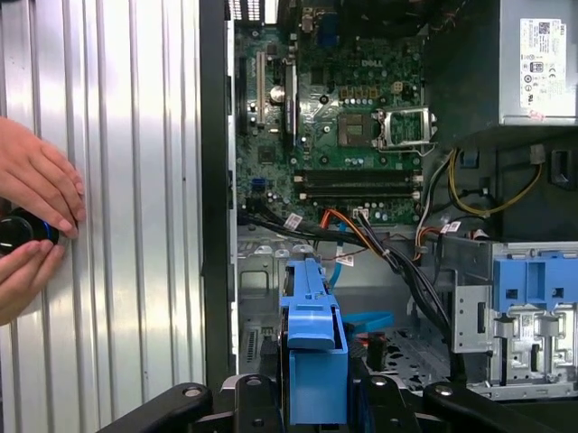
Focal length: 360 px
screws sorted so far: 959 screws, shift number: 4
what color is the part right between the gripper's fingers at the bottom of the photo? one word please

blue

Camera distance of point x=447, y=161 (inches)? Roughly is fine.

18 inches.

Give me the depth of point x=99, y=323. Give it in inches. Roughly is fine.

18 inches.

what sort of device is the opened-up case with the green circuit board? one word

computer

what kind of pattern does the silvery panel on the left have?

long straight ridges

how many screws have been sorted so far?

959 screws

